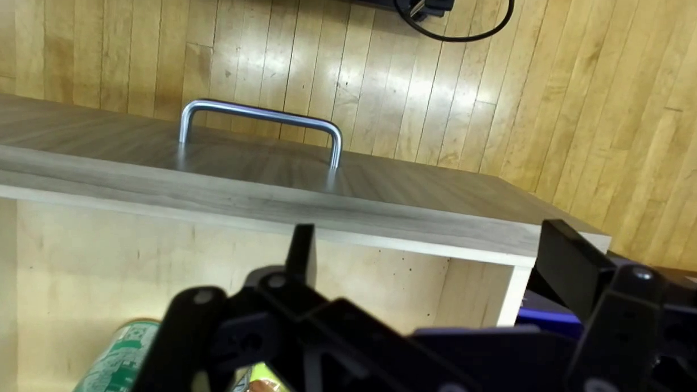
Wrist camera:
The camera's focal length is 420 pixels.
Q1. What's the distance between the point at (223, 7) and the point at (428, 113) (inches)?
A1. 21.3in.

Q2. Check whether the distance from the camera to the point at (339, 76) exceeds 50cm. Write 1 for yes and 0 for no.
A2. 1

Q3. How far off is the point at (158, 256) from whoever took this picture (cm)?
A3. 35.4cm.

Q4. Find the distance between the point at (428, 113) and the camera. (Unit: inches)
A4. 41.7in.

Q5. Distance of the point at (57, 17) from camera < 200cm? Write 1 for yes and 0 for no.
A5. 1

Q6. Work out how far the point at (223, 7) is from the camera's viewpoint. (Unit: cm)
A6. 94.0cm.

